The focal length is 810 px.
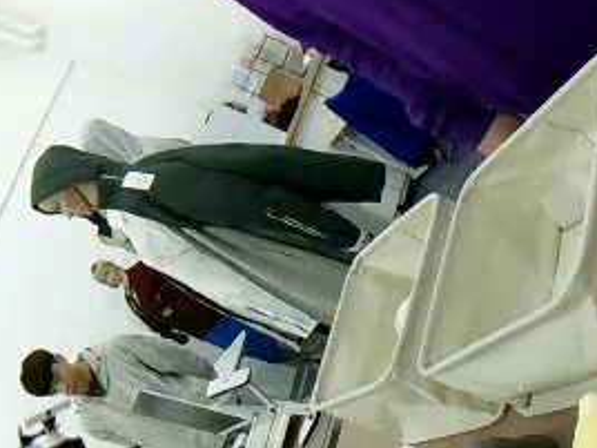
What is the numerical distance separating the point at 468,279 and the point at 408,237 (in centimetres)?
18.8

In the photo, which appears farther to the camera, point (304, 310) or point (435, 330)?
point (304, 310)

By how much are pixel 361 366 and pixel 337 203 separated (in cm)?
137.7

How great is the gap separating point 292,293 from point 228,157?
1.302 ft

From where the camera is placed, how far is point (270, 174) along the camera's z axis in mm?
2173

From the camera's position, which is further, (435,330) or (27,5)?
(27,5)

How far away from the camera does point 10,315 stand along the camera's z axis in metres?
5.608

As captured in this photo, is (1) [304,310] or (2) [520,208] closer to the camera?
(2) [520,208]

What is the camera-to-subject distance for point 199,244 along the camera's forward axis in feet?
7.162

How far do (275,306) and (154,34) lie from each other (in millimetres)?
3304

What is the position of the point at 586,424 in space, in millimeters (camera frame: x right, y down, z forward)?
(193, 134, 507)

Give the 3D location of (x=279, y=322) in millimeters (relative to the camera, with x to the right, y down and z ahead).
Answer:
(-55, 270, 2241)

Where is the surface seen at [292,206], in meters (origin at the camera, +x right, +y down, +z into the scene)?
(-0.017, -0.049, 2.208)

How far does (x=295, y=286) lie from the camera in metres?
2.138

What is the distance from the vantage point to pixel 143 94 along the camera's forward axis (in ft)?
19.487

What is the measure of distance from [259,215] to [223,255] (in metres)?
0.145

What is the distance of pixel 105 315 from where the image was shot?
19.063ft

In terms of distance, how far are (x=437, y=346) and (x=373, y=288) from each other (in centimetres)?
31.8

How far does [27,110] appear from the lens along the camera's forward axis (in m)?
5.824

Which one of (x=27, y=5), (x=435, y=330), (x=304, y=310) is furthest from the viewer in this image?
(x=27, y=5)

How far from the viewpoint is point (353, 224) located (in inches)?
91.88

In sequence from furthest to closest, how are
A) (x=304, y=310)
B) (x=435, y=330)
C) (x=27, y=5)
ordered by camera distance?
(x=27, y=5), (x=304, y=310), (x=435, y=330)

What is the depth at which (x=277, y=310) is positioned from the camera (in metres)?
2.201
